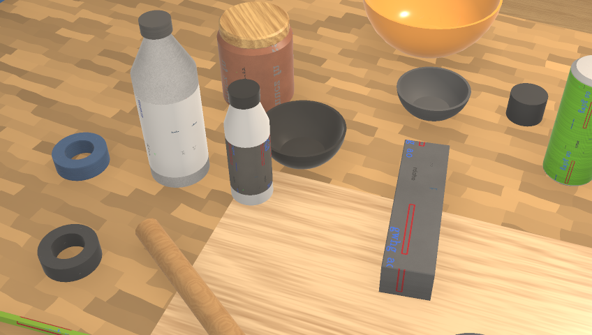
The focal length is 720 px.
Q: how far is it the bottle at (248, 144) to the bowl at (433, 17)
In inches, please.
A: 16.7 inches
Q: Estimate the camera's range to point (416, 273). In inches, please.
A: 24.8 inches
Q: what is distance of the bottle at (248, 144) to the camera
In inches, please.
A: 27.0 inches
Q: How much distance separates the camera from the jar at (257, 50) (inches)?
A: 31.2 inches
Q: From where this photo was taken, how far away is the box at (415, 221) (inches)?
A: 26.5 inches
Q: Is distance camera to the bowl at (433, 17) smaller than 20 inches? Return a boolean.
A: false
